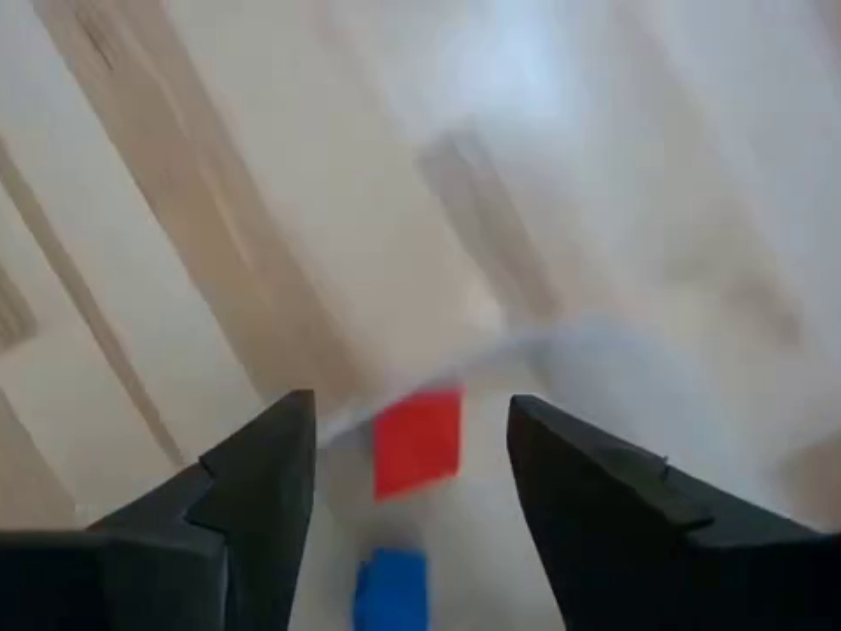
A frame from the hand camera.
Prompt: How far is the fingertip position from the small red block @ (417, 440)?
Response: 3.8 in

